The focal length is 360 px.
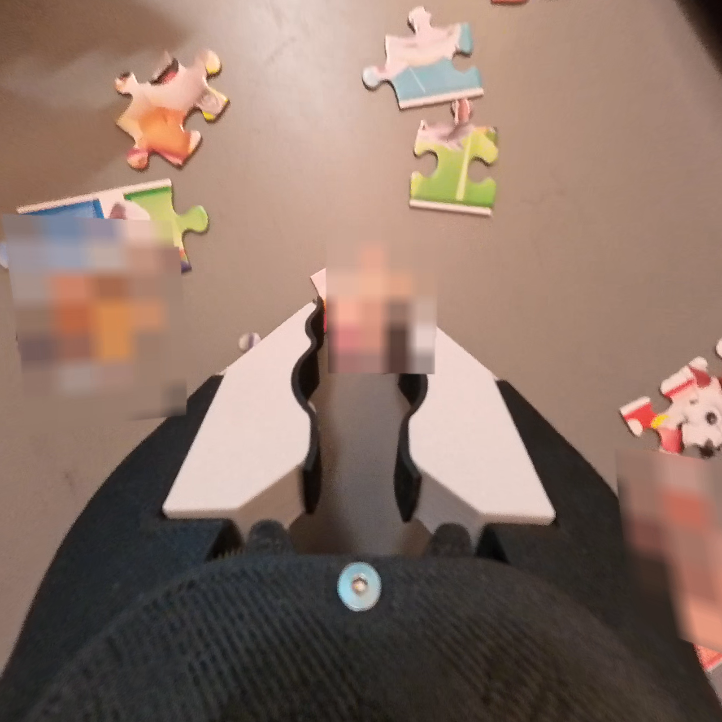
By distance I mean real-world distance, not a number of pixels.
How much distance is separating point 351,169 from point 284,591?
0.15 metres

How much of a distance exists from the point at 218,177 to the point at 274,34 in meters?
0.07

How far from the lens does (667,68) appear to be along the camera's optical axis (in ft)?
0.51

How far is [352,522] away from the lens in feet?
0.52

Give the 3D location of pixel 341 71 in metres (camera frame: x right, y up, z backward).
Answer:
(-0.009, 0.128, -0.151)

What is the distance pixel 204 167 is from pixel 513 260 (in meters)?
0.14

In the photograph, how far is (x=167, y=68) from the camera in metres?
0.15

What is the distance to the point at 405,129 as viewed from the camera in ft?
0.50

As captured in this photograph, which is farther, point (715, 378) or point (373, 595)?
point (715, 378)

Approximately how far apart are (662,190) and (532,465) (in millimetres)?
166

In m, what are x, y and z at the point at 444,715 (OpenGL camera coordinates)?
(0.009, -0.038, -0.042)

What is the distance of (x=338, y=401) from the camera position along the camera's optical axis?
0.517 feet

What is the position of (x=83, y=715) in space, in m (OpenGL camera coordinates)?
(-0.030, -0.038, -0.042)

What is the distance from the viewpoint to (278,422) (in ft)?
0.27

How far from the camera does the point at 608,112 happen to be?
0.16 meters

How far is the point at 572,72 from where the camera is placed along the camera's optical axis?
154 millimetres

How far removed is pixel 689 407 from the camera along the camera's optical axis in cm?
16.2

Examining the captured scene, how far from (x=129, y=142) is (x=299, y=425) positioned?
15.3 cm

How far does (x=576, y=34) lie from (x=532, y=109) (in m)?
0.04

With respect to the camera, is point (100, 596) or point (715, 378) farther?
point (715, 378)
